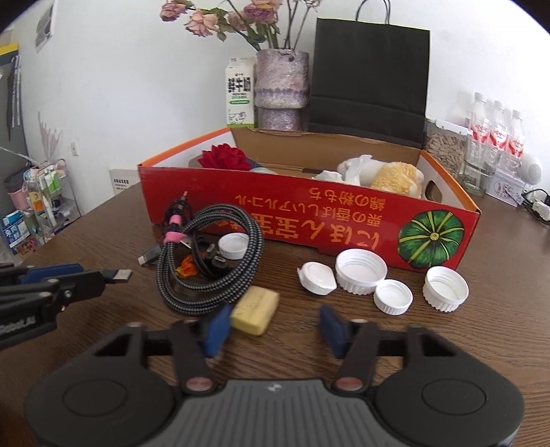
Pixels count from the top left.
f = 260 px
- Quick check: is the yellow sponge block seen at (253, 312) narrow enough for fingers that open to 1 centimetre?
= nope
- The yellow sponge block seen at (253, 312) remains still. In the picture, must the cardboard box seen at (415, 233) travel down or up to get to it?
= down
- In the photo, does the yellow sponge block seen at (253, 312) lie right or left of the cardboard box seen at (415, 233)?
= left
